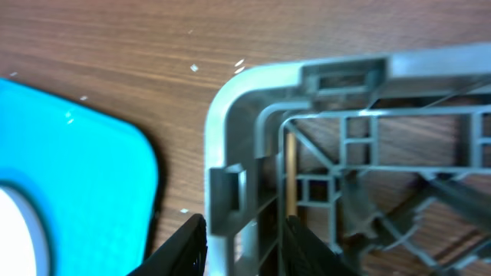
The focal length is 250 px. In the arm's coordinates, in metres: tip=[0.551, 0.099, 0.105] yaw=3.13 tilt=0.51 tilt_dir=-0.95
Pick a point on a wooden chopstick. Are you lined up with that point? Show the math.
Wooden chopstick: at (290, 172)
Spot straight below the gripper: (285, 180)
Error right in the image ≈ 0.004 m
Error up in the image ≈ 0.006 m
Image right, in the arm's axes = (cos(yaw), sin(yaw)) = (cos(3.13), sin(3.13)) = (-1.000, 0.012)
Image up, in the arm's axes = (-sin(yaw), cos(yaw)) = (-0.012, -1.000)
Move = error right × image right + error up × image up = 0.004 × (-1.000, 0.012) + 0.006 × (-0.012, -1.000) = (-0.004, -0.006) m
Target = tip + move = (0.551, 0.099) + (-0.004, -0.006) = (0.547, 0.093) m
Length of the move = √((-0.004)² + (-0.006)²) = 0.007 m
Lined up (within 0.02 m)? 0.007 < 0.02, so yes
